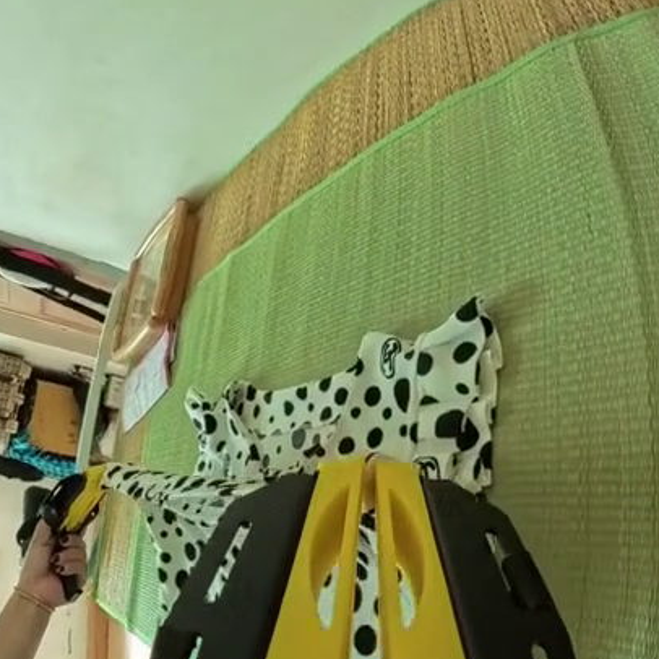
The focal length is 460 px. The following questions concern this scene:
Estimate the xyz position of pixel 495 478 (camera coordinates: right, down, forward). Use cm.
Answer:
(12.5, 10.6, 31.2)

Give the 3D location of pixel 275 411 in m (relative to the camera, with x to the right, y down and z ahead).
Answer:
(-0.073, 0.105, 0.596)

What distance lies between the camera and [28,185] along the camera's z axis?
1156 millimetres

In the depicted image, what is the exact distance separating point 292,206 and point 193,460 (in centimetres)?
46.2

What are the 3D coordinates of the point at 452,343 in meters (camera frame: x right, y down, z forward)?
(0.100, 0.009, 0.370)

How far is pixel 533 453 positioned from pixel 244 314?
22.69 inches

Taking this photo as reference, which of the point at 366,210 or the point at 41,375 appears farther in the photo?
the point at 41,375

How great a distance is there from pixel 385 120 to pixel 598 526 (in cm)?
58.7

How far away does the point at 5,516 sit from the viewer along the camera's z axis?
2702 mm

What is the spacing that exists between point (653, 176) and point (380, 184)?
1.129 ft

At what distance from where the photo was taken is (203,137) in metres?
1.02

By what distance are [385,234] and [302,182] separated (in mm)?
287

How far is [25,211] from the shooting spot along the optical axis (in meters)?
1.26

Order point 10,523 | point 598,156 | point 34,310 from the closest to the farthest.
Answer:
point 598,156 → point 34,310 → point 10,523

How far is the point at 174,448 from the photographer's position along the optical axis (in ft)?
2.82

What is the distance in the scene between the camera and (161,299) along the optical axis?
1.07 meters

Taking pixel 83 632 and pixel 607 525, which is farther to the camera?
pixel 83 632

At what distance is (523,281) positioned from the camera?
1.191 ft

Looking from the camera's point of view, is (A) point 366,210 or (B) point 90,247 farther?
(B) point 90,247

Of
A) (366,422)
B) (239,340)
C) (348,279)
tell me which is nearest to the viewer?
(366,422)

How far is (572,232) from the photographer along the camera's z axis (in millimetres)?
340

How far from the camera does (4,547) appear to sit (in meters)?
2.63

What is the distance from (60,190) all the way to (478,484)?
133.6cm
